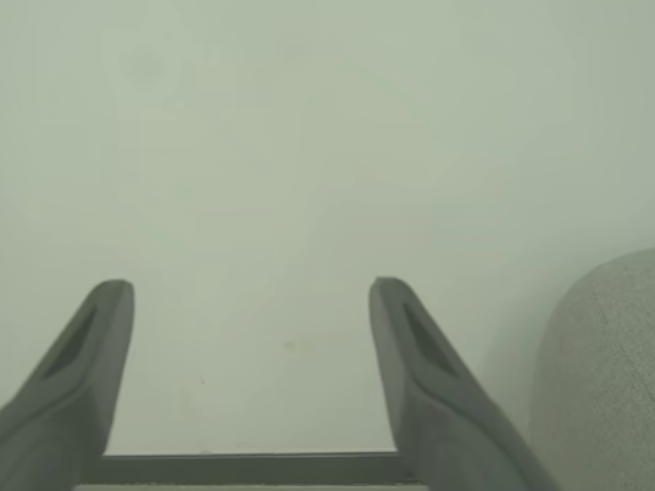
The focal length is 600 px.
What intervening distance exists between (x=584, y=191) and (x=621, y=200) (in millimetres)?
32

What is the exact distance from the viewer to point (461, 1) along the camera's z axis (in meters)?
0.496

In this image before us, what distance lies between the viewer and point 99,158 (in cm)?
60.1

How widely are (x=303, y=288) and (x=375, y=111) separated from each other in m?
0.198

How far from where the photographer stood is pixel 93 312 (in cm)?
9.6

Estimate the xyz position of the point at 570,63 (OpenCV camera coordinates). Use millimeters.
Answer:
(194, -146, 505)

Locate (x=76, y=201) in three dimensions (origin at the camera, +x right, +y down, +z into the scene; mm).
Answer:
(-270, -49, 624)

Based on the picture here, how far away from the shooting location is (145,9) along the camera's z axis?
531 millimetres

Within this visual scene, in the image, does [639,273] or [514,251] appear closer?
[639,273]

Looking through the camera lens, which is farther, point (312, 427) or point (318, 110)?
point (312, 427)

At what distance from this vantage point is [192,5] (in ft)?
1.721

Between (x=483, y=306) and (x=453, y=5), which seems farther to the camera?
(x=483, y=306)

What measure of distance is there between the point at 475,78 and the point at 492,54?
0.023 metres

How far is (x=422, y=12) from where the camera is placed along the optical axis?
0.504 m

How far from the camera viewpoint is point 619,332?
0.409 meters

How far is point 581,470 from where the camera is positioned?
0.391 metres

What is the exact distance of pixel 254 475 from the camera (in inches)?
29.90

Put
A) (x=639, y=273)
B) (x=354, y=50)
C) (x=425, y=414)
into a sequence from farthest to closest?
1. (x=354, y=50)
2. (x=639, y=273)
3. (x=425, y=414)

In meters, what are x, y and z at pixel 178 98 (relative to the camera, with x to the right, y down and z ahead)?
(-0.141, -0.140, 0.563)

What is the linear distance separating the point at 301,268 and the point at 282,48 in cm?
21.8

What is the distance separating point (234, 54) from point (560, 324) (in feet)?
1.176

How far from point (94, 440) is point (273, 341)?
59.0 cm

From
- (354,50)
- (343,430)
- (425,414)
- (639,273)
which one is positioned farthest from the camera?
(343,430)
